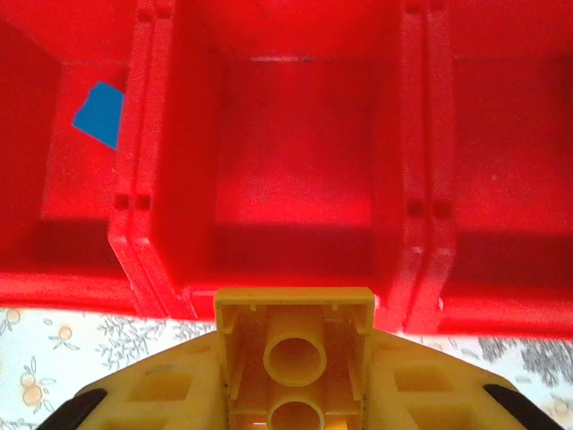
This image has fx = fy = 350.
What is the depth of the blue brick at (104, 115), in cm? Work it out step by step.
Actual size ≈ 3.1 cm
Opposite edges: (92, 136), (119, 91)
Size in pixels = √((119 - 92)² + (136 - 91)²) = 52 px
Distance from the camera = focal length × actual size / size in pixels = 350 × 3.1 / 52 = 20.9 cm
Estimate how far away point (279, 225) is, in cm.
21.6
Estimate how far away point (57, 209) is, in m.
0.232
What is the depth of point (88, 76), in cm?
24.5
